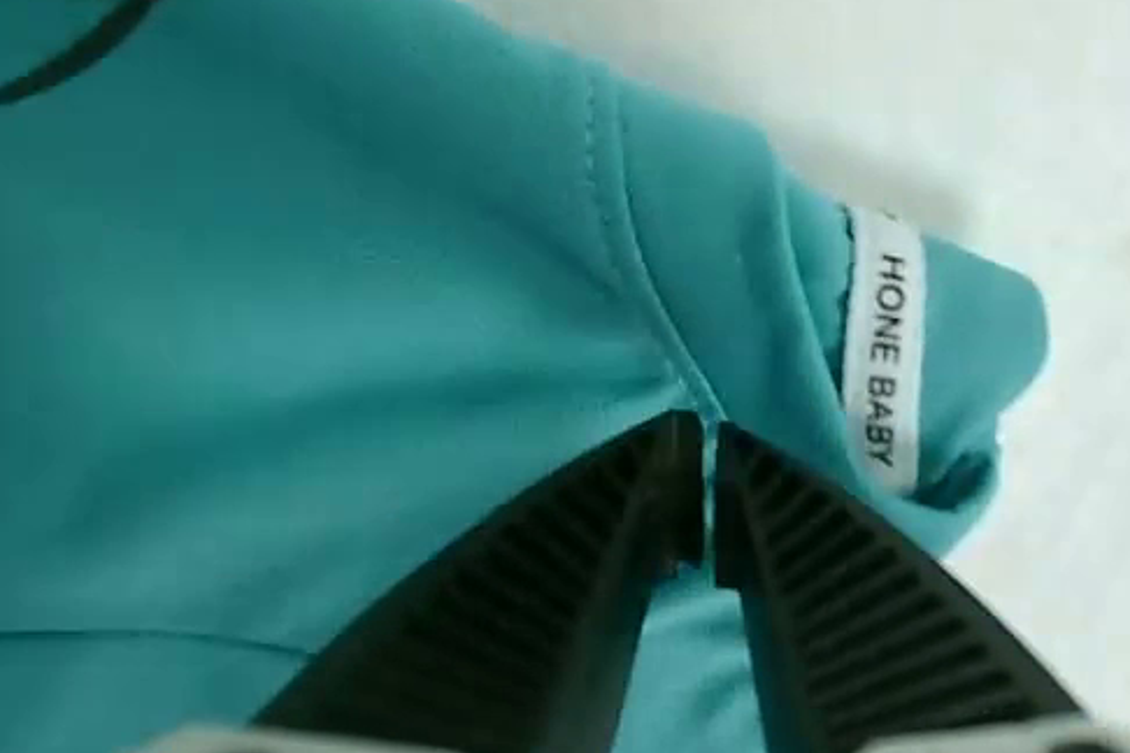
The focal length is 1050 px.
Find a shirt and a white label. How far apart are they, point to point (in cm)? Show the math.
Shirt: pixel (342, 277), depth ≈ 14.3 cm
White label: pixel (880, 352), depth ≈ 14.5 cm
Gap across the image ≈ 7.4 cm
Depth gap = 14.5 - 14.3 = 0.2 cm
Distance = sqrt(gap across the image^2 + depth gap^2) = sqrt(7.4^2 + 0.2^2) = 7.4 cm
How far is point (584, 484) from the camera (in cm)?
11.8
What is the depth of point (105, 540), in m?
0.146
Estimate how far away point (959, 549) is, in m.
0.177
